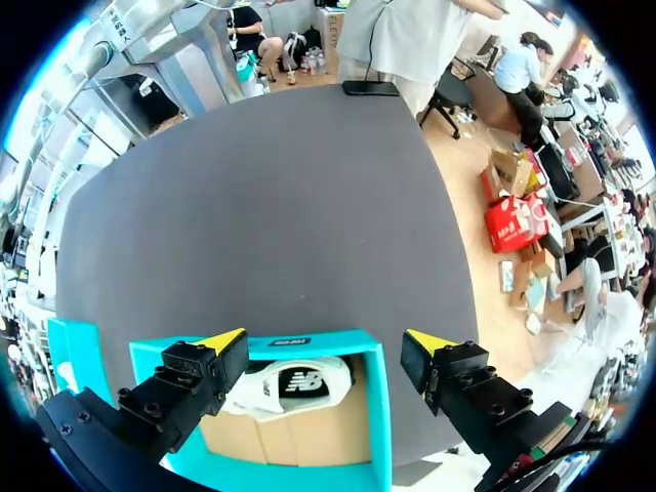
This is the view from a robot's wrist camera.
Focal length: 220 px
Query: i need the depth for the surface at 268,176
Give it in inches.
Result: 16.7 in.
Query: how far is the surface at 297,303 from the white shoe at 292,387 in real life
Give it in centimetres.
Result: 14.3 cm.
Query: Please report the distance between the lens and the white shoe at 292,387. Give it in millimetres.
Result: 274 mm.
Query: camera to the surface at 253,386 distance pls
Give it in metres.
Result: 0.230 m.
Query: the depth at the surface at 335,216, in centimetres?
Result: 39.7 cm.
